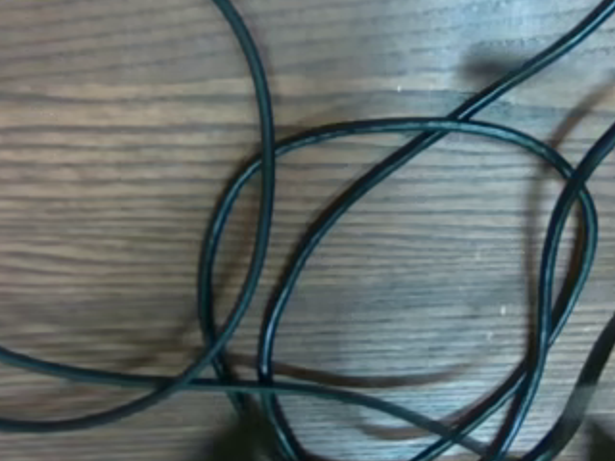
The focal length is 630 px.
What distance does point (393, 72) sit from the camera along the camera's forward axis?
20.6 centimetres

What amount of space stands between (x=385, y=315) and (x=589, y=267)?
0.247ft

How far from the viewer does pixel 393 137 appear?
0.21 m

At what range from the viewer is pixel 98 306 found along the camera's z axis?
0.768ft

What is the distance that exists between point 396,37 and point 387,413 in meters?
0.14

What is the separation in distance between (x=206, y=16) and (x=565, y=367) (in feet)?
0.58

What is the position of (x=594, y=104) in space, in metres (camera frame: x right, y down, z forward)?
(0.098, -0.043, 0.200)

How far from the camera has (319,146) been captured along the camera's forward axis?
214mm

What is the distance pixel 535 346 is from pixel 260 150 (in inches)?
4.69

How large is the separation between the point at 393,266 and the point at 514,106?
0.07 m

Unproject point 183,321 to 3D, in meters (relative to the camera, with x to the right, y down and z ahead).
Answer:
(-0.042, 0.032, 0.232)

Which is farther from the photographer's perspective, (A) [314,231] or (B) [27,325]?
(B) [27,325]

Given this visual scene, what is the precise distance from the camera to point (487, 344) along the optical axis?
222 millimetres

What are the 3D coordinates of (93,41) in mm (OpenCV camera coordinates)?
(-67, -61, 215)

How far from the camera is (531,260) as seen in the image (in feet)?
0.70

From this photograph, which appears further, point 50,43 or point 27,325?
point 27,325

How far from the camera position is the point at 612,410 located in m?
0.22

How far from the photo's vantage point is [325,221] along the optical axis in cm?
21.7

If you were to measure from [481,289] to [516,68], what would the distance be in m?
0.08

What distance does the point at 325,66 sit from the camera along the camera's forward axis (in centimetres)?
20.8

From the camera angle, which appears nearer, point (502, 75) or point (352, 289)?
point (502, 75)
